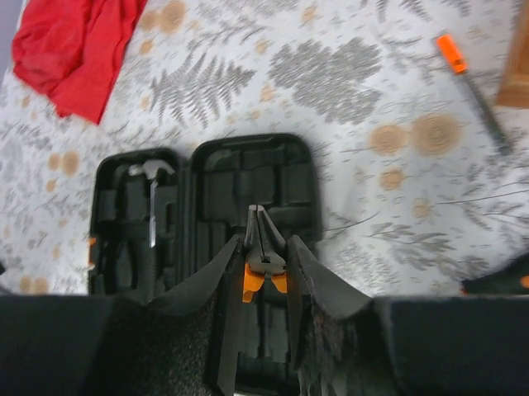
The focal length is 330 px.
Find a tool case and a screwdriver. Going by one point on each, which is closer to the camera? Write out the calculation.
Tool case: at (234, 173), depth ≈ 35.6 cm
Screwdriver: at (449, 49), depth ≈ 28.4 cm
Compare the depths: 28.4 < 35.6
Answer: screwdriver
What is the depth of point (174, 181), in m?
0.38
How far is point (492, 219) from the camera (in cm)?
26.7
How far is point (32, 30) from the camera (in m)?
0.50
